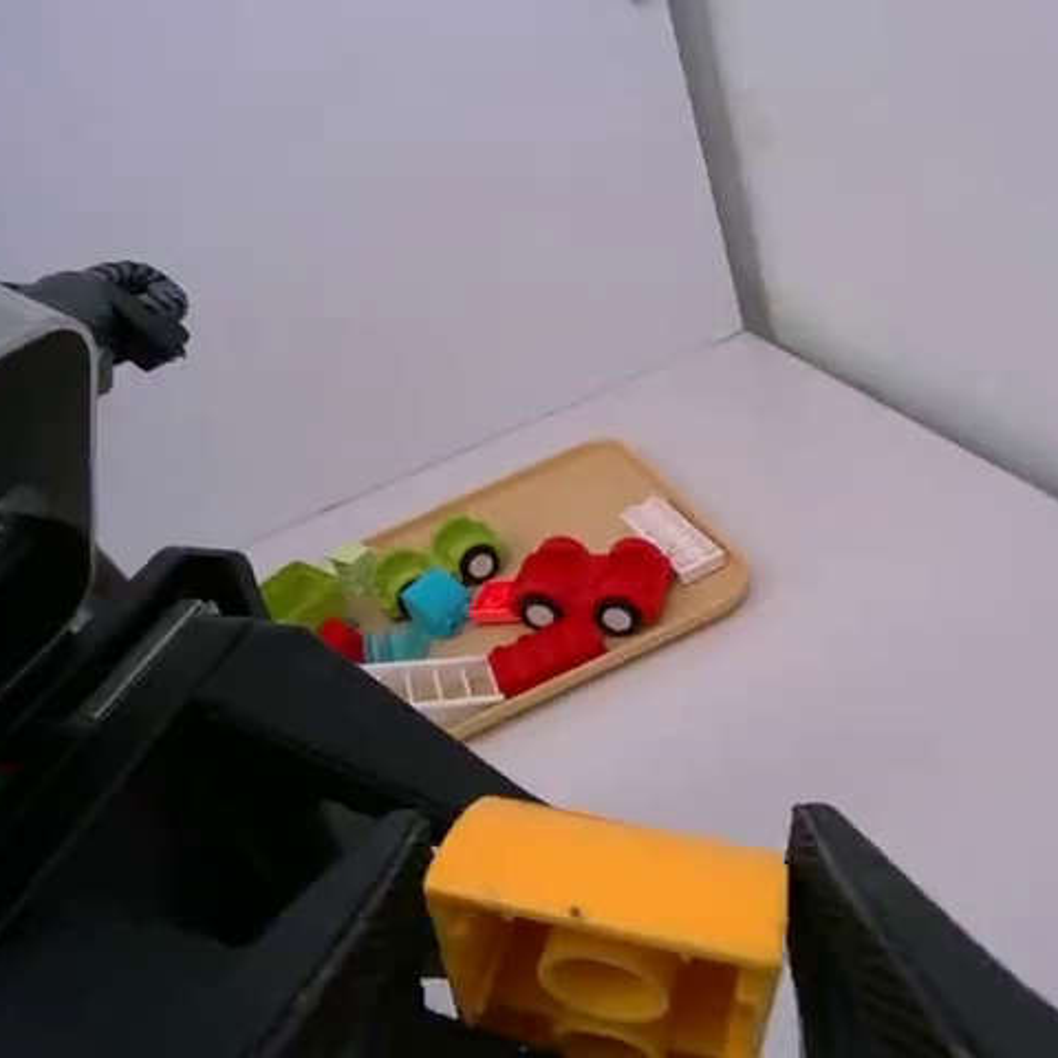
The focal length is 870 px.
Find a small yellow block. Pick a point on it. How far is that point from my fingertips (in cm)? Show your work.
Where the fingertips would meet: at (615, 856), depth ≈ 9.5 cm
Small yellow block: at (609, 869), depth ≈ 8.1 cm
Forward = object depth - fingertip depth = 8.1 - 9.5 = -1.4 cm
Right of the fingertips ≈ -0.1 cm
Down from the fingertips ≈ -0.4 cm
Distance = sqrt(forward^2 + right^2 + down^2) = sqrt((-1.4)^2 + (-0.1)^2 + (-0.4)^2) = 1.5 cm
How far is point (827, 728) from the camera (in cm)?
41.5
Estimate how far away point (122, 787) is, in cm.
10.5
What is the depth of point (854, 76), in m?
0.57
